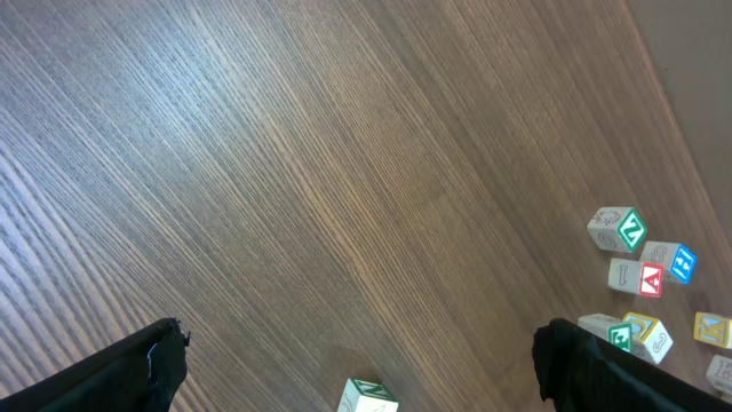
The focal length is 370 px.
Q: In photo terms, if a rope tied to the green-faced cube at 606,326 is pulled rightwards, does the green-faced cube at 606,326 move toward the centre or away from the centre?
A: Away from the centre
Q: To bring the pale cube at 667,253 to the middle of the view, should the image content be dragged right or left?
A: Left
